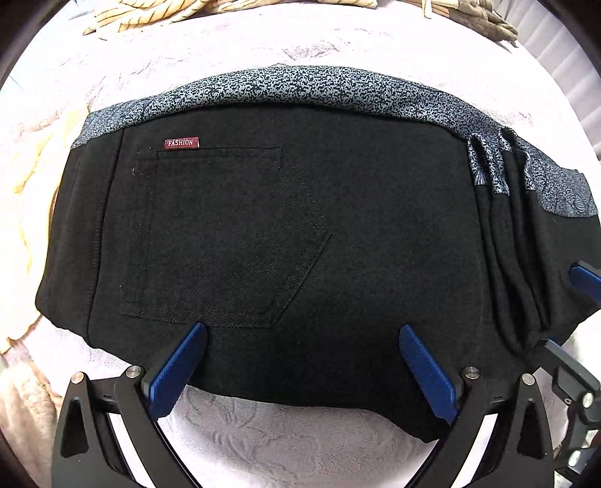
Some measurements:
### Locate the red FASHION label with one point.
(181, 142)

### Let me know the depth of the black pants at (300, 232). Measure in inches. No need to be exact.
4 inches

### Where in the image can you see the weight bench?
I don't see a weight bench.

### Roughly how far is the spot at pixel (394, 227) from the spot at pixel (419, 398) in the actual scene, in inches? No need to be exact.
4 inches

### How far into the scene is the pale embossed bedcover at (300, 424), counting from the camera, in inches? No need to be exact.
4 inches

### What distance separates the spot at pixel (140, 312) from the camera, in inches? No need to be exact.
4 inches

